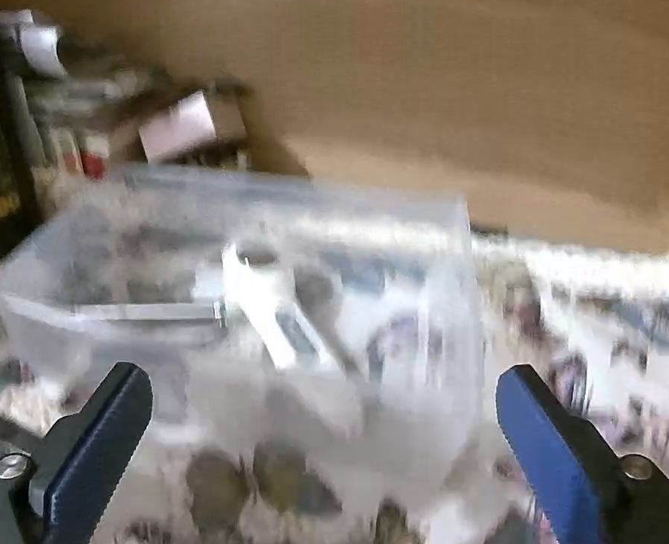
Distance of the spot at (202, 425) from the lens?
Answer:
23.0 cm
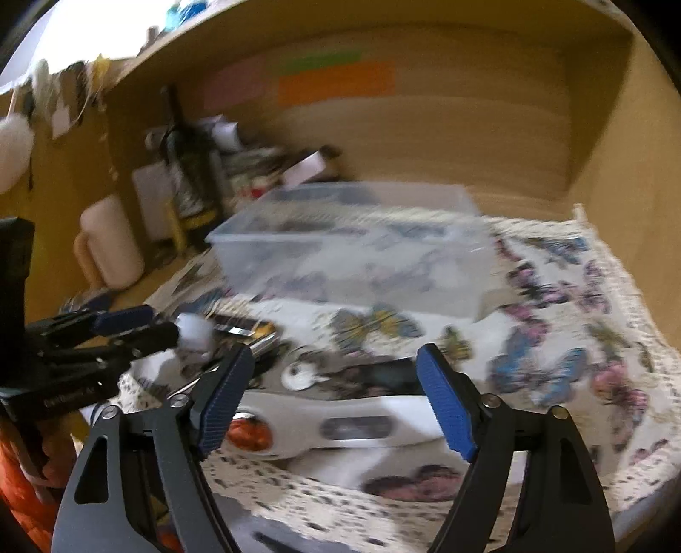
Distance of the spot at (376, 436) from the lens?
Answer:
13.2 cm
